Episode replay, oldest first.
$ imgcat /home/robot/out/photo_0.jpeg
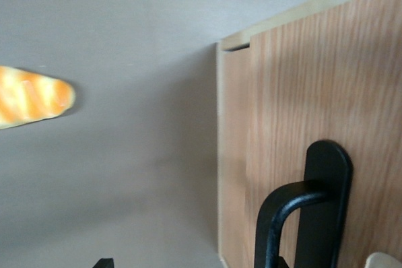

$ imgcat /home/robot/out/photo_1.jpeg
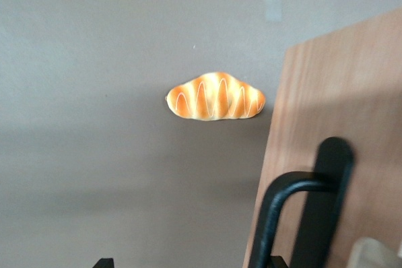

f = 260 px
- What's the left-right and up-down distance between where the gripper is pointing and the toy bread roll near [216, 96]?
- 0.9 inches right, then 4.3 inches up
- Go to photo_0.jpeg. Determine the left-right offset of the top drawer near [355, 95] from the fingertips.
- 3.3 inches right
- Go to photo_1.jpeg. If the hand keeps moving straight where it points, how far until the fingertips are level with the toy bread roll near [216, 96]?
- 7.5 inches
